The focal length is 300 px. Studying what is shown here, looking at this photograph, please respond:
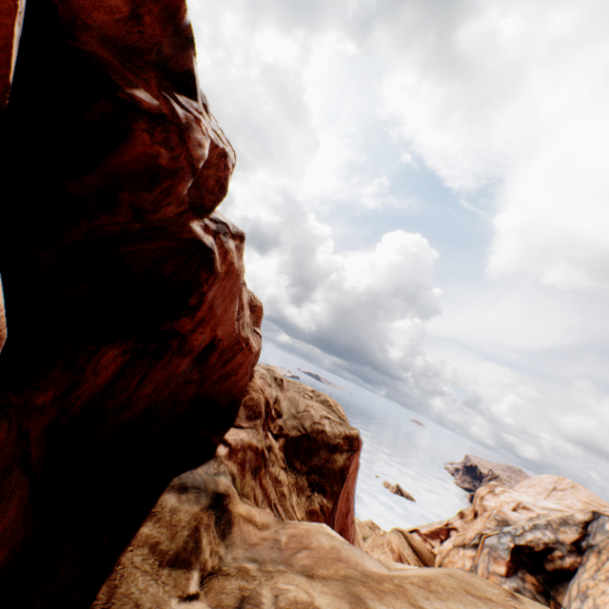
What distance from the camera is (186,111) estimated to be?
6.36 m

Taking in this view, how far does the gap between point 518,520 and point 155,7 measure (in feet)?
122

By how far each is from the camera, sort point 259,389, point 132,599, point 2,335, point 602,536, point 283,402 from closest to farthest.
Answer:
1. point 2,335
2. point 132,599
3. point 259,389
4. point 283,402
5. point 602,536

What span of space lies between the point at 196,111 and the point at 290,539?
1004 centimetres

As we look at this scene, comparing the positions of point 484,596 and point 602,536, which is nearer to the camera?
point 484,596

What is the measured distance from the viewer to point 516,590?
18.9m

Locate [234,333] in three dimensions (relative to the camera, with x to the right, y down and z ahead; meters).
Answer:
(-2.43, 1.01, 10.59)

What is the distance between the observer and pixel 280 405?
15.1m

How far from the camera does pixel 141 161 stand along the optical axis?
5.41m

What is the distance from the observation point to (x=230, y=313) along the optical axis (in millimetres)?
9875

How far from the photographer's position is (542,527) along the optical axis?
21.6m

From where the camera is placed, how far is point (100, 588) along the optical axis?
461 cm

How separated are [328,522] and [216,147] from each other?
13567 millimetres

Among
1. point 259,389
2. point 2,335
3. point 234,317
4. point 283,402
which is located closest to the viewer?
point 2,335

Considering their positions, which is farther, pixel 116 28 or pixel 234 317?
pixel 234 317

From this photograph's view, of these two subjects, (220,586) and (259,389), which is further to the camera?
(259,389)

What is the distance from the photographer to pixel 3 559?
13.1 ft

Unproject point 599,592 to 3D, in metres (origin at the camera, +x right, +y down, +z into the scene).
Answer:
(15.62, 15.21, 16.09)

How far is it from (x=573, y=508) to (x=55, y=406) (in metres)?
66.8

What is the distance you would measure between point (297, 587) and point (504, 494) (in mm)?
35110

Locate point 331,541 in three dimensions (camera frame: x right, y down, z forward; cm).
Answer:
(63, 548, 703)

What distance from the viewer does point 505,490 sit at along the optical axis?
1214 inches

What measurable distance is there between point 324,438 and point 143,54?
1464cm
